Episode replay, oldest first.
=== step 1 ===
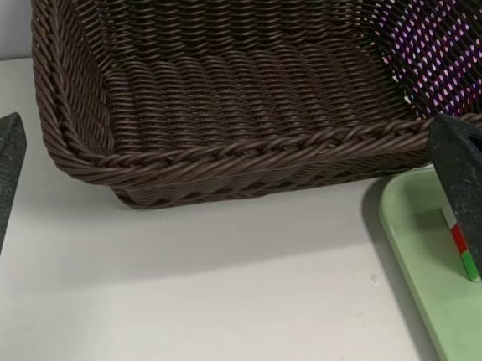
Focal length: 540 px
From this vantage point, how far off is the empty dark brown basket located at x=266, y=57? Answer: The estimated depth of the empty dark brown basket located at x=266, y=57 from the camera is 44.3 centimeters.
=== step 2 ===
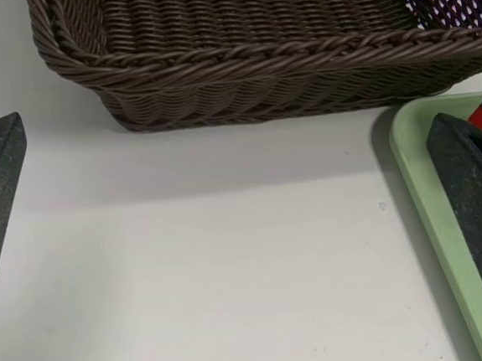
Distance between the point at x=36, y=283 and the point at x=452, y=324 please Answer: The point at x=36, y=283 and the point at x=452, y=324 sit about 22.5 centimeters from each other.
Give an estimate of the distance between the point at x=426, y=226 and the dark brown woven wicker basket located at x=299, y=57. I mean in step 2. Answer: From the point at x=426, y=226 to the dark brown woven wicker basket located at x=299, y=57 it is 13.4 centimeters.
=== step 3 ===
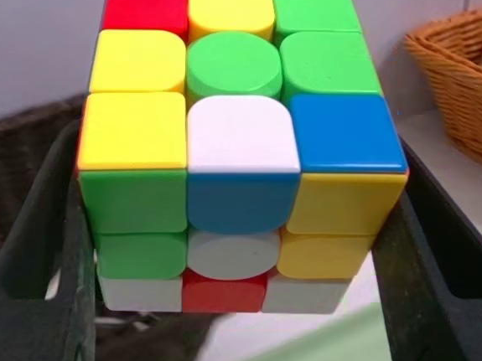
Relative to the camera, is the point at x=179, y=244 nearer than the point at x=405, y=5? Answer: yes
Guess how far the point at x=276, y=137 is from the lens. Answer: From the lens, the point at x=276, y=137 is about 9.4 centimeters away.
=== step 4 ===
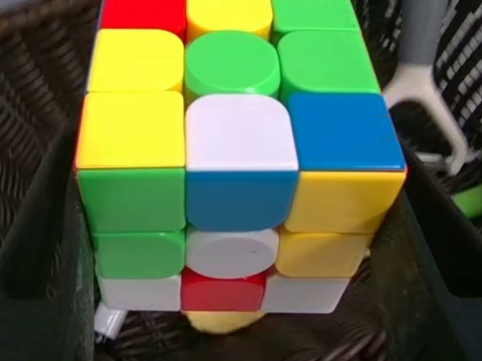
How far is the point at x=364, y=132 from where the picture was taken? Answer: The z-distance from the camera to the point at x=364, y=132 is 9.6 centimeters.
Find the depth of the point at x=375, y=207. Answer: From the viewpoint of this photo, the point at x=375, y=207 is 9.9 centimeters away.
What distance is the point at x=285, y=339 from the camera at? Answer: In camera coordinates, the point at x=285, y=339 has a depth of 23.1 centimeters.
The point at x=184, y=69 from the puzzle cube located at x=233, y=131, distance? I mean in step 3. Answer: distance from the point at x=184, y=69 to the puzzle cube located at x=233, y=131 is roughly 1.8 centimeters
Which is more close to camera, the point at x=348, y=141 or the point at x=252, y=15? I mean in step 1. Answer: Between the point at x=348, y=141 and the point at x=252, y=15, the one closer to the camera is the point at x=348, y=141.
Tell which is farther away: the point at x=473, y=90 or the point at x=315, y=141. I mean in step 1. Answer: Of the point at x=473, y=90 and the point at x=315, y=141, the more remote from the camera is the point at x=473, y=90.
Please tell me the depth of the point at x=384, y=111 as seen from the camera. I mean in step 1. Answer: The distance from the camera to the point at x=384, y=111 is 42.3 centimeters.
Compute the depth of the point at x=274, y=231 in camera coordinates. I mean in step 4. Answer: The z-distance from the camera to the point at x=274, y=231 is 10.5 centimeters.
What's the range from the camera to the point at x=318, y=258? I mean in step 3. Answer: Seen from the camera, the point at x=318, y=258 lies at a depth of 11.3 centimeters.
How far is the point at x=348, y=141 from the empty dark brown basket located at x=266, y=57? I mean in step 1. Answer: The direct distance between the point at x=348, y=141 and the empty dark brown basket located at x=266, y=57 works out to 17.7 centimeters.
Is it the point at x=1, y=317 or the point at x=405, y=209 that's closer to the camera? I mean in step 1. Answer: The point at x=1, y=317 and the point at x=405, y=209 differ in depth, and the closer of them is the point at x=1, y=317.
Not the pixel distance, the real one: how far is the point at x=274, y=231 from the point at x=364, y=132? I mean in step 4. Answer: Between the point at x=274, y=231 and the point at x=364, y=132, the distance is 2.5 centimeters.
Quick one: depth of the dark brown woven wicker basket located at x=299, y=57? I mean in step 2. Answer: The z-distance from the camera to the dark brown woven wicker basket located at x=299, y=57 is 25.8 centimeters.
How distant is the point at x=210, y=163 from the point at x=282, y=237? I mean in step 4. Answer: Between the point at x=282, y=237 and the point at x=210, y=163, the distance is 2.6 centimeters.
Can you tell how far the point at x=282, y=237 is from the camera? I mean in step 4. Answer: From the lens, the point at x=282, y=237 is about 10.7 centimeters away.
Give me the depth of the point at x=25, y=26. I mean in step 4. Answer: The estimated depth of the point at x=25, y=26 from the camera is 23.4 centimeters.
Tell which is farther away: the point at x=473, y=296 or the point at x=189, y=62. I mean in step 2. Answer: Between the point at x=473, y=296 and the point at x=189, y=62, the one lying at greater depth is the point at x=473, y=296.
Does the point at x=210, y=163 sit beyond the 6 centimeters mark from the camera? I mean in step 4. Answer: yes
